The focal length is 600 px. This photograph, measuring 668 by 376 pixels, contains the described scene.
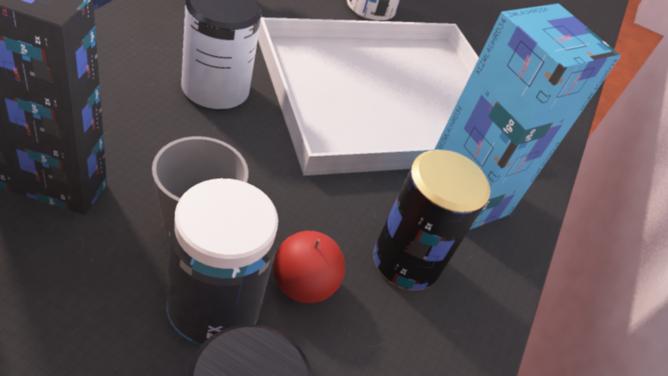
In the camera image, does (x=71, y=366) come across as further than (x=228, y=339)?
Yes

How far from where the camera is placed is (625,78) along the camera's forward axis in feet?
8.29

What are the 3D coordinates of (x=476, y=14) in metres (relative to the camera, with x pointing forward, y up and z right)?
(0.918, 0.266, 0.218)

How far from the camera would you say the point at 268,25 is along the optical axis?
0.74 meters

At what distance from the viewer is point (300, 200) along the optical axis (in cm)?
58.8

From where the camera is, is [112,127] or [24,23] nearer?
[24,23]

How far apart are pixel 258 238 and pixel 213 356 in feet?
0.27

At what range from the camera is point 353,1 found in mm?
826

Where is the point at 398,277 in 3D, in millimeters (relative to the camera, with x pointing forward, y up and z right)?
(532, -79, 57)

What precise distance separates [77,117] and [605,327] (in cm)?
66.5

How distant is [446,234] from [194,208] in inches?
7.95

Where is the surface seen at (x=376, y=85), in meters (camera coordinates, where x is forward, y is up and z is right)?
(0.736, 0.126, 0.053)

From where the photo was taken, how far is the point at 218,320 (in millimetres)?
432

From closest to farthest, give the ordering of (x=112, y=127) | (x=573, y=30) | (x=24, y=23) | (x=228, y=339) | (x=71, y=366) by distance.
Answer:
(x=228, y=339) → (x=24, y=23) → (x=71, y=366) → (x=573, y=30) → (x=112, y=127)

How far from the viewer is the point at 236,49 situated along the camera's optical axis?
0.59 metres

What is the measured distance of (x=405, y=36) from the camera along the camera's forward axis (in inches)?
32.06

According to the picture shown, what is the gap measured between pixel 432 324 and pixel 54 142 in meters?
0.35

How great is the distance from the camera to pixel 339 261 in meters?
0.49

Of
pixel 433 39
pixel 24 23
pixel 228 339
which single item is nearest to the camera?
pixel 228 339

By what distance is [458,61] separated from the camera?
81.3cm

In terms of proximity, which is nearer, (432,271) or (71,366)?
(71,366)

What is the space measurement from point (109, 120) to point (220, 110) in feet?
0.37

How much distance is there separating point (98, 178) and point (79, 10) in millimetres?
172
